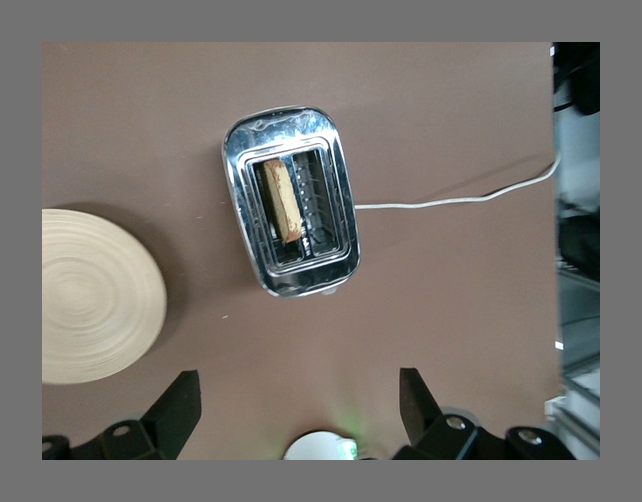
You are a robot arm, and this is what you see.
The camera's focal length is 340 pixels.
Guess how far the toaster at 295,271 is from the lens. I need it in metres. 0.470
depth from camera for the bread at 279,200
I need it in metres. 0.431
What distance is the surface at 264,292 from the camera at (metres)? 0.650
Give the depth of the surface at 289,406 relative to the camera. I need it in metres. 0.728
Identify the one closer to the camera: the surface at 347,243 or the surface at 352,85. surface at 347,243
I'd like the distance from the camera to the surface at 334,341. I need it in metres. 0.711
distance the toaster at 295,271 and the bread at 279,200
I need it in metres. 0.102
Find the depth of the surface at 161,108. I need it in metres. 0.533
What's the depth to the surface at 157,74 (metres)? 0.521
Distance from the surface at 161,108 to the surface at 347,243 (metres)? 0.368
